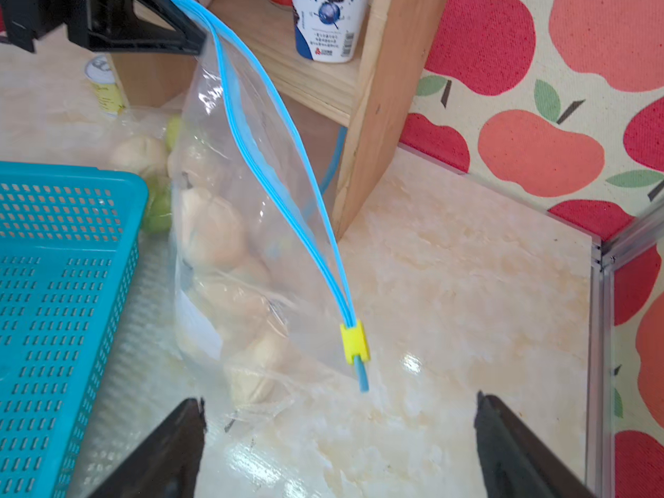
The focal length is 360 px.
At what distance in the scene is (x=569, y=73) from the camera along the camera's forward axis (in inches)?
18.44

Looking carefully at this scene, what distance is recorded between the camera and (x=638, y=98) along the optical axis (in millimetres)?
450

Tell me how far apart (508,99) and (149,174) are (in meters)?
0.532

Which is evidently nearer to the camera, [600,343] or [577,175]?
[600,343]

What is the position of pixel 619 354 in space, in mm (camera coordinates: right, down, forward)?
(416, 141, 522)

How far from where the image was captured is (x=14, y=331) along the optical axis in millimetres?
406

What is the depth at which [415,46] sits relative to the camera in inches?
14.29

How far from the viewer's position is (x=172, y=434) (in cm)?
8.5

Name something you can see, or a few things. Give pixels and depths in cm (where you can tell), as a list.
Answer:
- pears [211, 234]
- zip-top bag [259, 173]
- yellow slider [353, 341]
- bench [458, 267]: 53.0 cm

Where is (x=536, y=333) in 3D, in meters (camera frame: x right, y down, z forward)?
(0.281, 0.106, 0.495)

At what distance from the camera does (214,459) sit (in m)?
0.376

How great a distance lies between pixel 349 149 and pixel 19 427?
41.6cm

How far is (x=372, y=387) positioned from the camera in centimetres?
43.0

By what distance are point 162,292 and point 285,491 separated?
0.826ft

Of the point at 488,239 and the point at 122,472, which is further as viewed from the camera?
the point at 488,239

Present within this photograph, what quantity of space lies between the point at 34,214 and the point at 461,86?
0.610 metres

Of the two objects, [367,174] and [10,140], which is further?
[10,140]

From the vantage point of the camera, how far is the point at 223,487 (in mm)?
367
